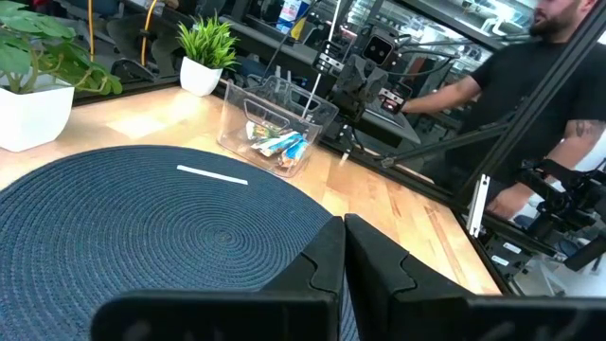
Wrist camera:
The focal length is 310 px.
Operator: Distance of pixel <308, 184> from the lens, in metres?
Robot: 0.542 m
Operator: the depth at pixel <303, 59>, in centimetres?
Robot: 100.7 cm
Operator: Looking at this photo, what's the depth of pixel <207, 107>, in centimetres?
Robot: 65.8 cm
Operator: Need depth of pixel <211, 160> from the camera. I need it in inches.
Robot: 18.2 in
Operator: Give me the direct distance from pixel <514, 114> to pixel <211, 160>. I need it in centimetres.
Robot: 64.9 cm
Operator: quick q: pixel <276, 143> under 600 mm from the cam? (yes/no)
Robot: Yes
